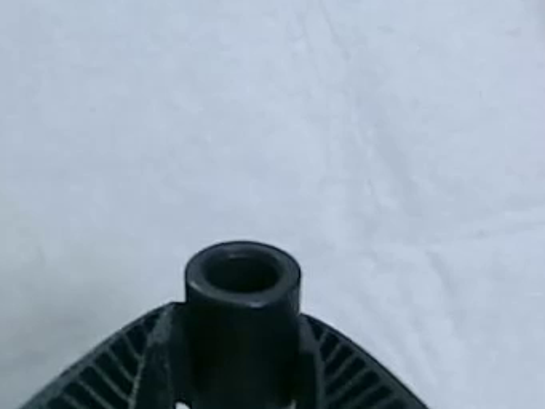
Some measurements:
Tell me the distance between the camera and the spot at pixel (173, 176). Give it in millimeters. 233
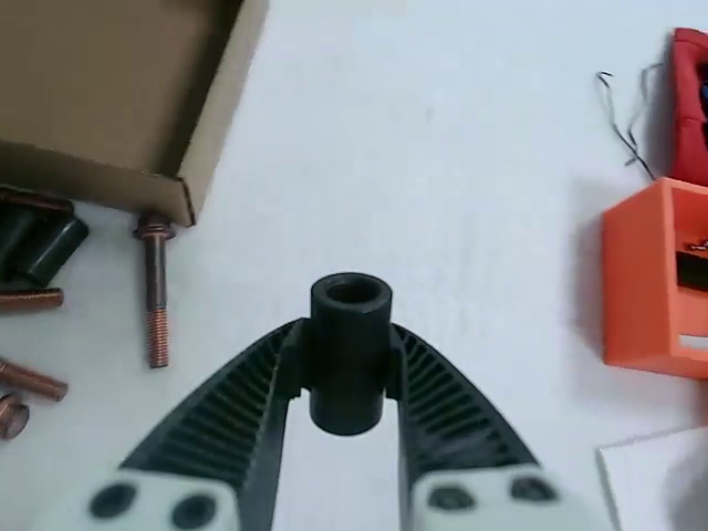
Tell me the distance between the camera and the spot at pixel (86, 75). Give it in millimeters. 276
